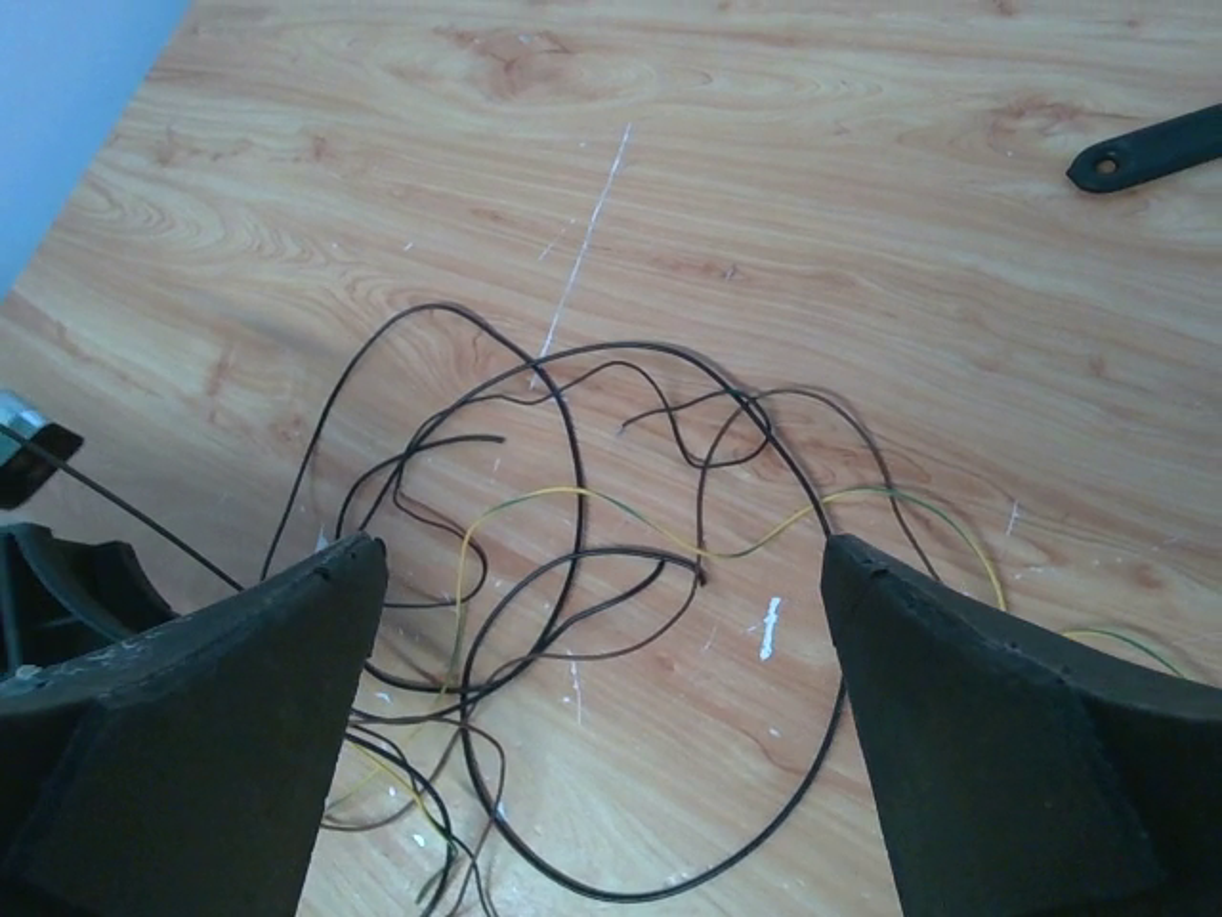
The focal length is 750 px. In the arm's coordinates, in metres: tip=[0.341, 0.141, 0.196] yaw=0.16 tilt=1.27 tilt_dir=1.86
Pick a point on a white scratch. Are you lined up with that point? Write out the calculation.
White scratch: pixel (774, 606)
Spot straight below the gripper: (759, 653)
Offset right in the picture ≈ 0.008 m
Offset up in the picture ≈ 0.019 m
Picture right, in the arm's axes = (cos(yaw), sin(yaw)) = (cos(0.16), sin(0.16)) = (0.987, 0.159)
Picture up, in the arm's axes = (-sin(yaw), cos(yaw)) = (-0.159, 0.987)
Move = offset right * picture right + offset up * picture up = 0.008 * (0.987, 0.159) + 0.019 * (-0.159, 0.987) = (0.005, 0.020) m
New position = tip + move = (0.341, 0.141) + (0.005, 0.020) = (0.346, 0.161) m
Distance to move = sqrt(0.005^2 + 0.020^2) = 0.021 m
Lined up (within 0.02 m)? 0.021 >= 0.02, so no
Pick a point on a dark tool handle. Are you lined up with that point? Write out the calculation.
Dark tool handle: pixel (1186, 142)
Spot straight below the gripper: (759, 653)
Offset right in the picture ≈ 0.192 m
Offset up in the picture ≈ 0.191 m
Picture right, in the arm's axes = (cos(yaw), sin(yaw)) = (cos(0.16), sin(0.16)) = (0.987, 0.159)
Picture up, in the arm's axes = (-sin(yaw), cos(yaw)) = (-0.159, 0.987)
Move = offset right * picture right + offset up * picture up = 0.192 * (0.987, 0.159) + 0.191 * (-0.159, 0.987) = (0.159, 0.219) m
New position = tip + move = (0.341, 0.141) + (0.159, 0.219) = (0.500, 0.360) m
Distance to move = sqrt(0.159^2 + 0.219^2) = 0.271 m
Lined up (within 0.02 m)? 0.271 >= 0.02, so no
